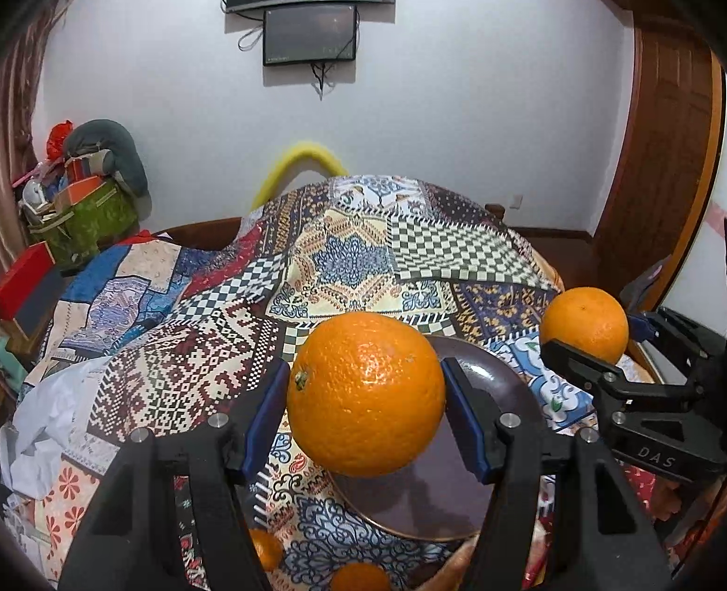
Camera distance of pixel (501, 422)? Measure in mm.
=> 72 millimeters
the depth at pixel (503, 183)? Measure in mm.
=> 1471 millimeters
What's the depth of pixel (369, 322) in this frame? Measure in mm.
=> 104 millimeters
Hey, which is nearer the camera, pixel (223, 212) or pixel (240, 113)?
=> pixel (240, 113)
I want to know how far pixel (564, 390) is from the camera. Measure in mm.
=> 241 millimeters
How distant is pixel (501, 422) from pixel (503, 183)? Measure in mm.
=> 1750 millimeters
